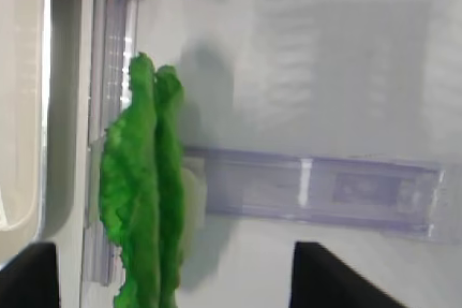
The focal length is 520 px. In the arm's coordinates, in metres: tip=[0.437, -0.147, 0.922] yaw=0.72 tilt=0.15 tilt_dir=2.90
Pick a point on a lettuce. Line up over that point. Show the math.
Lettuce: pixel (145, 219)
Spot straight below the gripper: (186, 208)
Offset right in the image ≈ -0.010 m
Offset up in the image ≈ 0.006 m, after correcting for the viewing angle (in raw pixels, the point is below the landing spot)
Image right, in the arm's axes = (cos(yaw), sin(yaw)) = (cos(0.72), sin(0.72)) = (0.752, 0.659)
Image up, in the arm's axes = (-sin(yaw), cos(yaw)) = (-0.659, 0.752)
Move = offset right × image right + offset up × image up = -0.010 × (0.752, 0.659) + 0.006 × (-0.659, 0.752) = (-0.011, -0.002) m
Goal = tip + move = (0.437, -0.147) + (-0.011, -0.002) = (0.426, -0.149) m
Distance to move = √((-0.011)² + (-0.002)²) = 0.011 m
Lined up already (within 0.02 m)? 0.011 < 0.02, so yes
